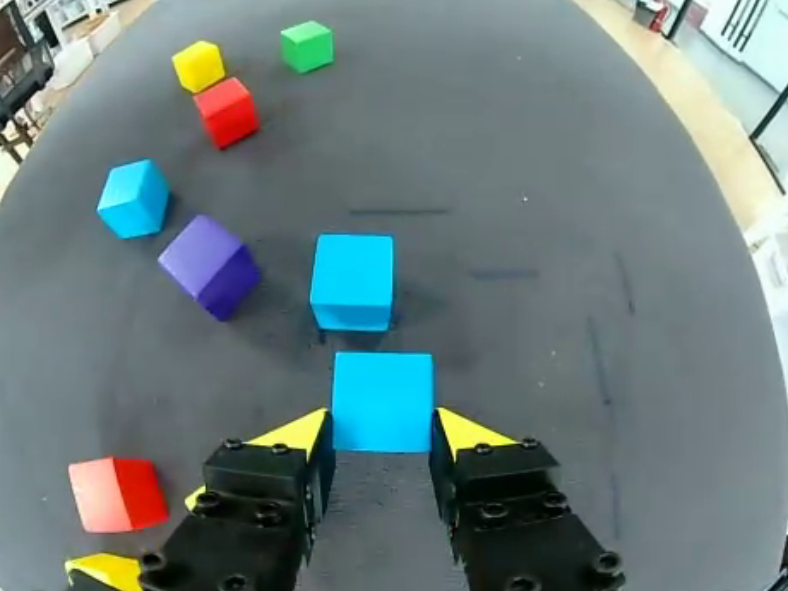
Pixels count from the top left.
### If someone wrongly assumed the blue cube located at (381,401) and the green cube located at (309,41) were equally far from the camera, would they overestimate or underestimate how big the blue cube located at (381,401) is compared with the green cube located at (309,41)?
Overestimate

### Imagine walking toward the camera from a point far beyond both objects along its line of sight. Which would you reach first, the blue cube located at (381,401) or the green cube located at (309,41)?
The green cube

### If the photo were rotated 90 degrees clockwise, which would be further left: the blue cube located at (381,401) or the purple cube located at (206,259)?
The blue cube

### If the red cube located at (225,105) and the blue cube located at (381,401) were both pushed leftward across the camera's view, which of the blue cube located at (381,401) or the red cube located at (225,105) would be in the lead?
The red cube

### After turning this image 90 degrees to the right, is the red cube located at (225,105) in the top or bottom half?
Top

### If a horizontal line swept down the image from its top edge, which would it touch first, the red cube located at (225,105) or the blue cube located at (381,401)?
The red cube

